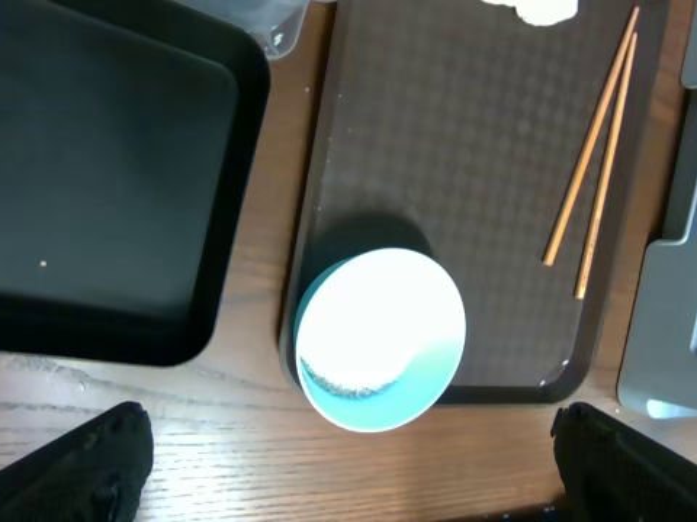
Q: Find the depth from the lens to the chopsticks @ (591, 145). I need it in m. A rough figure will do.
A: Roughly 0.40 m
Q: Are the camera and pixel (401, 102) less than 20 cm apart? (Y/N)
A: N
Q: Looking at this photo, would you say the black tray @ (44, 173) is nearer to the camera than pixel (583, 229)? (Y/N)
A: Y
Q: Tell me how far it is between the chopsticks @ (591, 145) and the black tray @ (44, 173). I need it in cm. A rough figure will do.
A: Roughly 41 cm
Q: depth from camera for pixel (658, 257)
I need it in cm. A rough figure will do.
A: Roughly 45 cm
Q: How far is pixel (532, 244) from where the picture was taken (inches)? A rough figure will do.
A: Roughly 16 in
